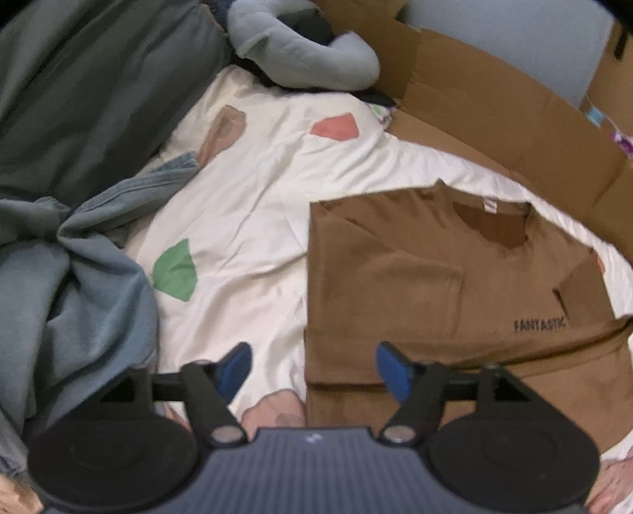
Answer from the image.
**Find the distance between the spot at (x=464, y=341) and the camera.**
Around 0.269m.

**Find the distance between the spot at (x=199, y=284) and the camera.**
Around 0.269m.

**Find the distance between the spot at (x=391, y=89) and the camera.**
Around 0.546m.

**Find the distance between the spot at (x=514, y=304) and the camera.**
Around 0.297m.

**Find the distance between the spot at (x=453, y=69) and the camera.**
Around 0.427m.

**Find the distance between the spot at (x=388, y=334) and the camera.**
Around 0.267m.

